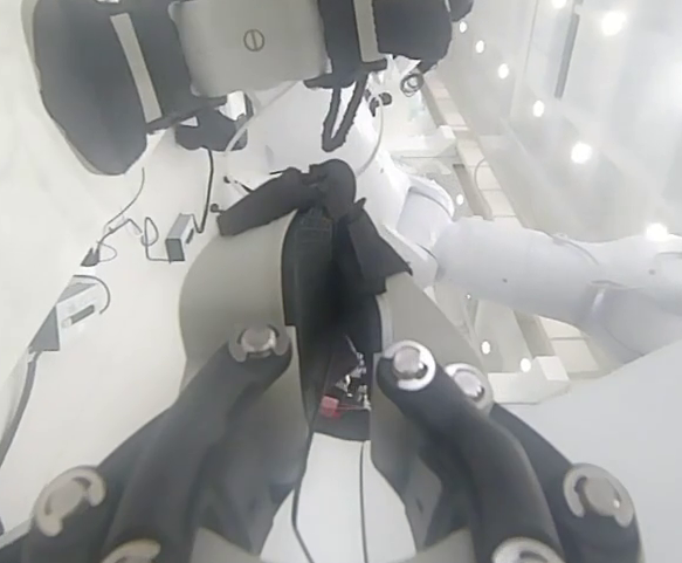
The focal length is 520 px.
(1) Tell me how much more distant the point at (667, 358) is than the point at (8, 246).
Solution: 0.06 m
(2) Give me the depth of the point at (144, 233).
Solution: 2.14 m
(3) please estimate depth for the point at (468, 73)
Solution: 6.45 m
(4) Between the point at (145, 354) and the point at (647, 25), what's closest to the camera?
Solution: the point at (145, 354)
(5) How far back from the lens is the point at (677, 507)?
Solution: 0.31 m
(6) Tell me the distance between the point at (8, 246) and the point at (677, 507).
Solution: 0.43 m
